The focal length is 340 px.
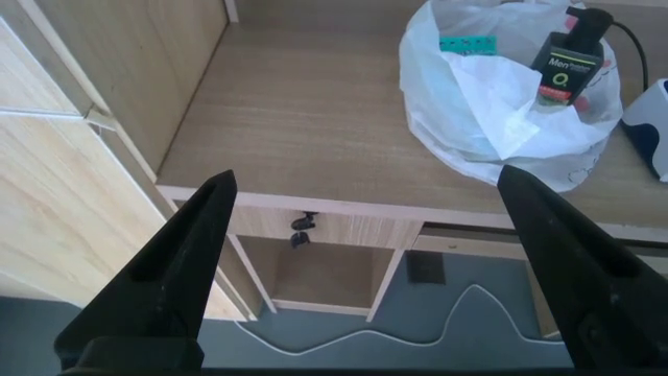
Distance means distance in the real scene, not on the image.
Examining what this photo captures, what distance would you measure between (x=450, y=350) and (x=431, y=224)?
0.659m

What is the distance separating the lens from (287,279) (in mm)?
900

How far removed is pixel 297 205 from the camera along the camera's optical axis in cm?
38.7

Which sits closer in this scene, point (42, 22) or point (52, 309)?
point (42, 22)

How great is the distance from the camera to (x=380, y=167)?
0.405 meters

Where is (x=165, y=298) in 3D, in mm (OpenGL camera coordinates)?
(-38, -22, -76)

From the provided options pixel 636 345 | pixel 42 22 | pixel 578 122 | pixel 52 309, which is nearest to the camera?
pixel 636 345

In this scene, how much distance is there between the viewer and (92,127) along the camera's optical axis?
298mm

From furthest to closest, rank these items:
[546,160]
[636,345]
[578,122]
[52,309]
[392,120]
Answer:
[52,309], [392,120], [546,160], [578,122], [636,345]

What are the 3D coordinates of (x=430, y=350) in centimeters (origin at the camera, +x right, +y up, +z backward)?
(26.4, -43.0, -96.3)

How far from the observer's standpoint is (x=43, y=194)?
40.1 cm

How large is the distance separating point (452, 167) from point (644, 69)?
368mm

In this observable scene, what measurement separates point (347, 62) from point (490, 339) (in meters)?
0.888

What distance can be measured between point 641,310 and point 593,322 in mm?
12

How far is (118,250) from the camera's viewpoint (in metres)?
0.531

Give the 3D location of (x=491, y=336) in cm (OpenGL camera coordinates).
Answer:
(44.8, -40.4, -99.3)

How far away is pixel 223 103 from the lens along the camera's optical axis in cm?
45.0

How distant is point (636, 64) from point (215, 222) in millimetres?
704

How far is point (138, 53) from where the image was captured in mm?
333

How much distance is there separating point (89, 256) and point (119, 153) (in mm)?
336

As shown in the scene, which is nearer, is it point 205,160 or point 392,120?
point 205,160

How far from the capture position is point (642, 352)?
68 millimetres

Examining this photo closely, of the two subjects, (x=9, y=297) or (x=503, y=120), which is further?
(x=9, y=297)
